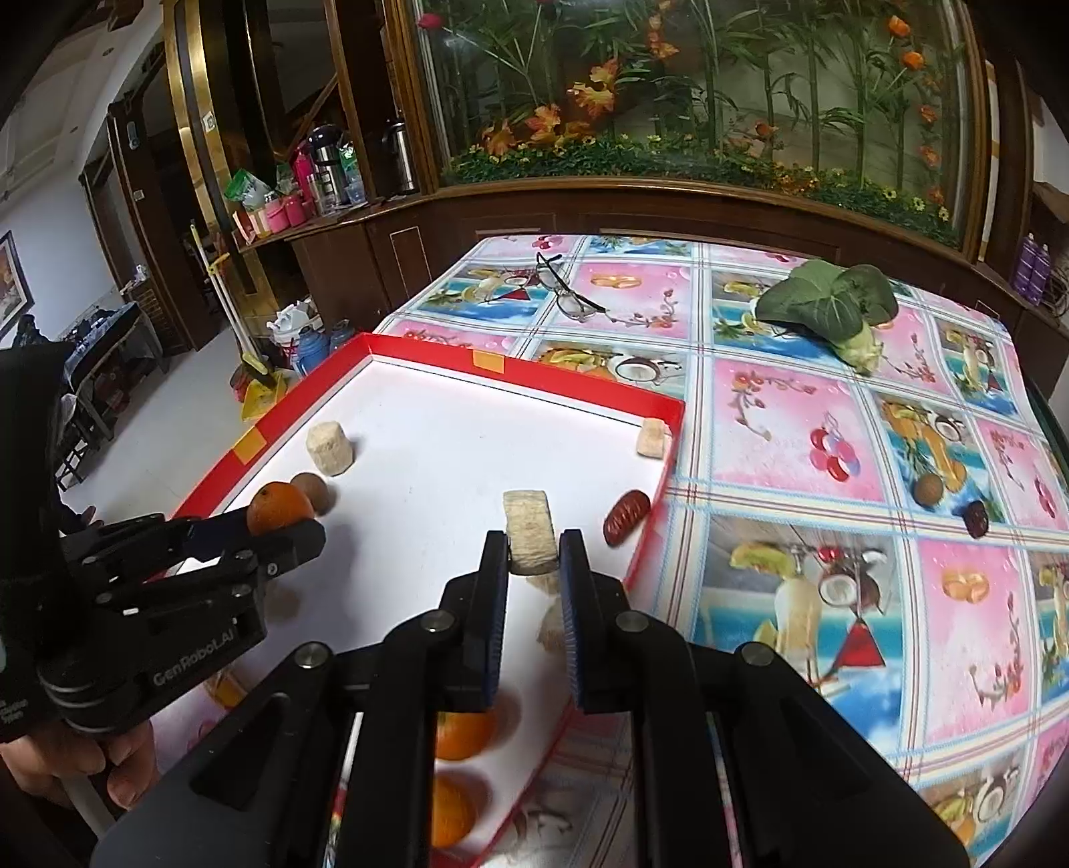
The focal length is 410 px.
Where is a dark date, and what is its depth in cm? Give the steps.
Location: (625, 517)
Opposite edges: (605, 539), (644, 493)
Size in the image = sqrt((644 - 605)**2 + (539 - 493)**2) = 60 px
True size ~ 2.8 cm
Depth = focal length * true size / size in the image = 410 * 2.8 / 60 = 19.1 cm
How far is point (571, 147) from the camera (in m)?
0.927
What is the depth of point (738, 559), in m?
0.173
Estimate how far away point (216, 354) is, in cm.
224.2
